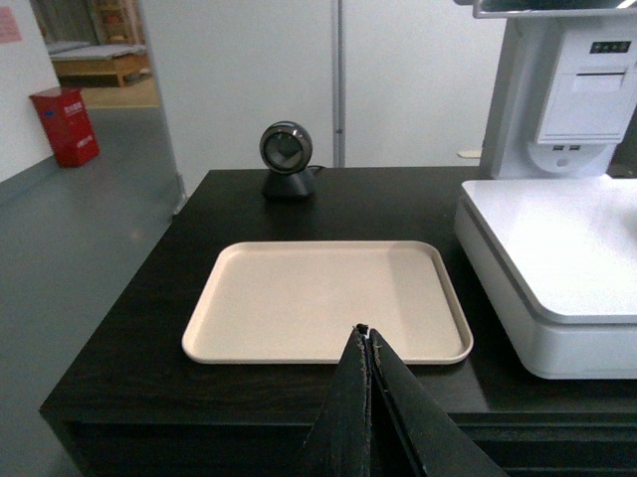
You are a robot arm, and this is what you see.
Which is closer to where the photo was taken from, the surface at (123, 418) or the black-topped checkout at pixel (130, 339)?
The surface at (123, 418) is the nearer one.

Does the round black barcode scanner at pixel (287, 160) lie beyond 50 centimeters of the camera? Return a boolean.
true

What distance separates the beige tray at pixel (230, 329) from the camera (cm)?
Depth: 44.5 centimeters.

